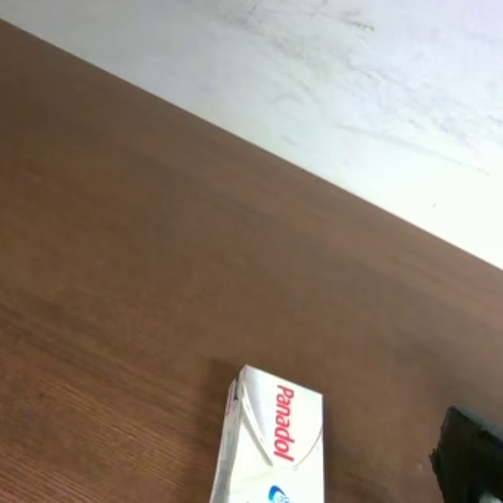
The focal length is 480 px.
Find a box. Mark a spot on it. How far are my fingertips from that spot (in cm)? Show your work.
Where the fingertips would meet: at (206, 436), depth ≈ 9.5 cm
Box: at (266, 496), depth ≈ 22.3 cm
Ahead = object depth − fingertip depth = 22.3 − 9.5 = 12.8 cm
Right of the fingertips ≈ 2.7 cm
Down from the fingertips ≈ 7.4 cm
Total distance = √(ahead² + right² + down²) = √(12.8² + 2.7² + 7.4²) = 15.0 cm
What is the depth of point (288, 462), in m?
0.241
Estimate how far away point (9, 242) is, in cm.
32.7
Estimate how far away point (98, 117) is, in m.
0.510
